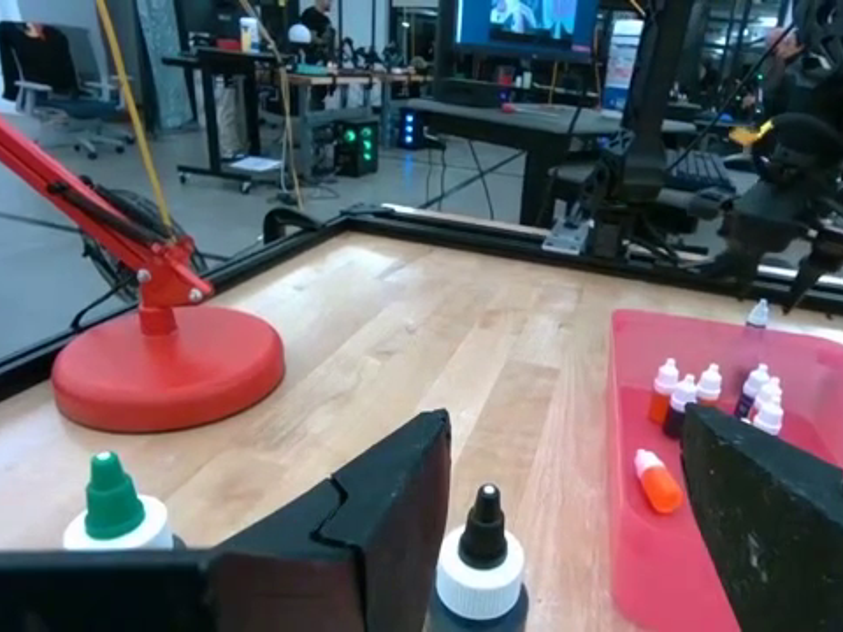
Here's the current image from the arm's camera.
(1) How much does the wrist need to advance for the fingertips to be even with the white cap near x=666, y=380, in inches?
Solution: 12 inches
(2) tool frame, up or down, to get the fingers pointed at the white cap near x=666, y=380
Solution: down
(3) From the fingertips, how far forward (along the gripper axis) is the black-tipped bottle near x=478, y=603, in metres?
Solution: 0.04 metres
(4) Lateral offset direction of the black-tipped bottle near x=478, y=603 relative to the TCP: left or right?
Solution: left
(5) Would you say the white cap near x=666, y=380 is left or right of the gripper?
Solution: right
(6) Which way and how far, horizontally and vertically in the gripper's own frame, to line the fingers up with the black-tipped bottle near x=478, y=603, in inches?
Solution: left: 1 inch / down: 3 inches
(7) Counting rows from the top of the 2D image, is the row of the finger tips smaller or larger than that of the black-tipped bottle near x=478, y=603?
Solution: smaller
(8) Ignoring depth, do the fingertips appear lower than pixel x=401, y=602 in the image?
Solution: no
